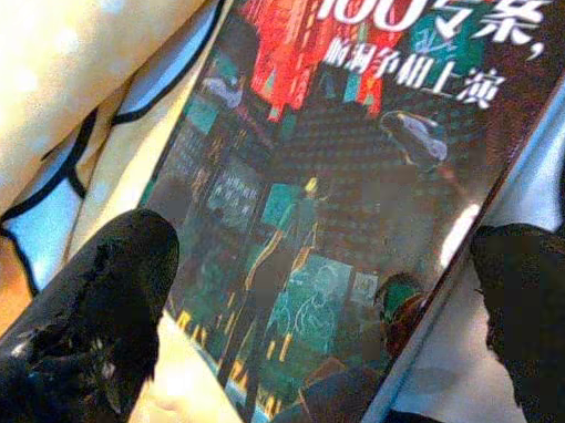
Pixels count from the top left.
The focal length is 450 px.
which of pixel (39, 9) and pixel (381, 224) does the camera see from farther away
pixel (39, 9)
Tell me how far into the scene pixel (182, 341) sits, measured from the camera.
approximately 18.8 cm
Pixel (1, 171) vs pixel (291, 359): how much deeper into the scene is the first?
approximately 9.1 cm
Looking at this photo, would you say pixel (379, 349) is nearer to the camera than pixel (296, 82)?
yep
